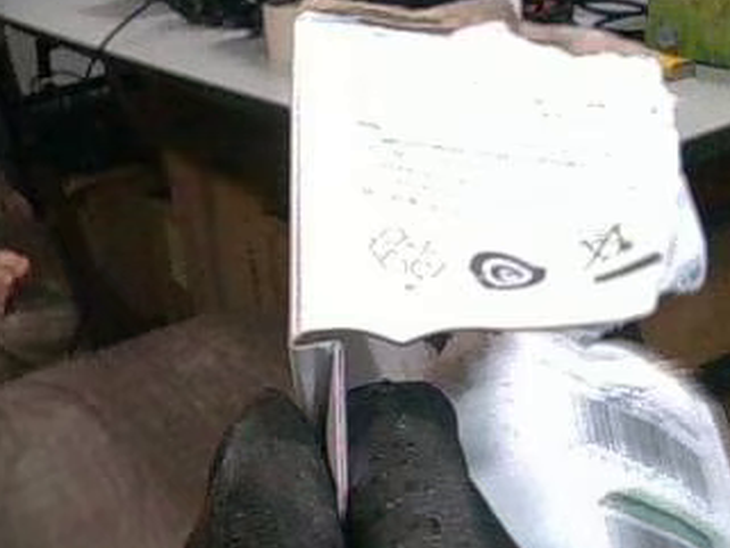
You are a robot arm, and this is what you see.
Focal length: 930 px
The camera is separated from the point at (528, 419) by 5 inches.
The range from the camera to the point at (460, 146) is 5 inches.
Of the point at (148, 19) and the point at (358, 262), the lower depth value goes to the point at (358, 262).
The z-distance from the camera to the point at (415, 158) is 5 inches.
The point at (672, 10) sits 28 inches from the camera.
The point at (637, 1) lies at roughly 34 inches from the camera.
